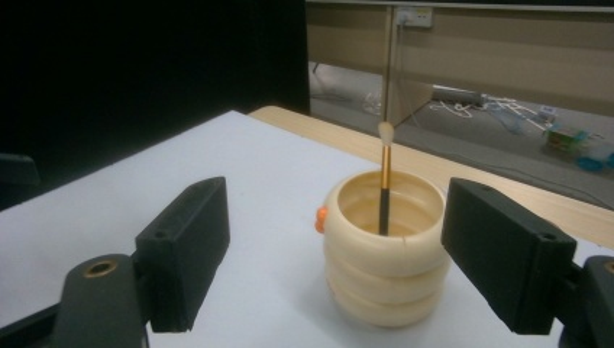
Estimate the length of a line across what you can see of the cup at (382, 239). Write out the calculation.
Actual span ≈ 12.6 cm
Edges: (376, 171), (390, 326)
Span in pixels = √((390 - 376)² + (326 - 171)²) = 156 px
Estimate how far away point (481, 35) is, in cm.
129.3
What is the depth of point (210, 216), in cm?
8.4
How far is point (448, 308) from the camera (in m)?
0.270
